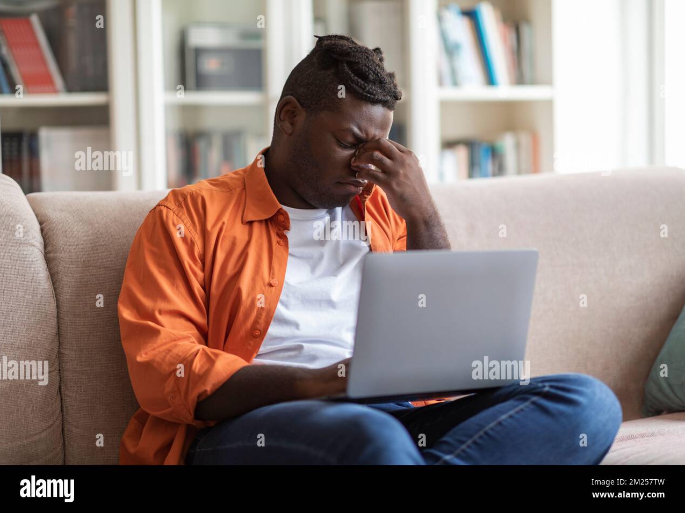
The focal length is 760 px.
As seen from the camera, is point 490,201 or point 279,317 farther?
point 490,201

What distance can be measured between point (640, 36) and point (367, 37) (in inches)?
40.4

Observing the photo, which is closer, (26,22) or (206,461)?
(206,461)

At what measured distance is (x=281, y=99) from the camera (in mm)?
1388

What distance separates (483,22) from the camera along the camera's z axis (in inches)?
106

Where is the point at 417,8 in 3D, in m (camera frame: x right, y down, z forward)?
(0.25, -0.84, 2.57)

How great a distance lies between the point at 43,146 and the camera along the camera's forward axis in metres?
2.47

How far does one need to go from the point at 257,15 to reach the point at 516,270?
5.82 feet

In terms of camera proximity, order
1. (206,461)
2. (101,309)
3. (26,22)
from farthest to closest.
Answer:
(26,22) → (101,309) → (206,461)

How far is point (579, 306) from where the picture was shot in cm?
163

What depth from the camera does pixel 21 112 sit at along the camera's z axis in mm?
2457

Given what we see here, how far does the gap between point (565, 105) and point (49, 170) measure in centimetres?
180

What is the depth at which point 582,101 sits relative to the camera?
9.10 feet

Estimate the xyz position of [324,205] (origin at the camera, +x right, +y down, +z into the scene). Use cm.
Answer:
(-3, -9, 137)

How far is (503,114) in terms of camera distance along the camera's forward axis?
9.68 feet

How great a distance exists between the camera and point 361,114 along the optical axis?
1316mm

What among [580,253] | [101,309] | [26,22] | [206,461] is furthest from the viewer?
[26,22]

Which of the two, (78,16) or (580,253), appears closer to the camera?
(580,253)

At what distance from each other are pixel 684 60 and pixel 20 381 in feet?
7.70

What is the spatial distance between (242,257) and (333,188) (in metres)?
0.21

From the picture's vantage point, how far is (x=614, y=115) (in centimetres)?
283

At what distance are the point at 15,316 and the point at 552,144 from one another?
201cm

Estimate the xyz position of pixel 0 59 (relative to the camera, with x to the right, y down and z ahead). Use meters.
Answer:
(-1.07, -0.62, 2.39)
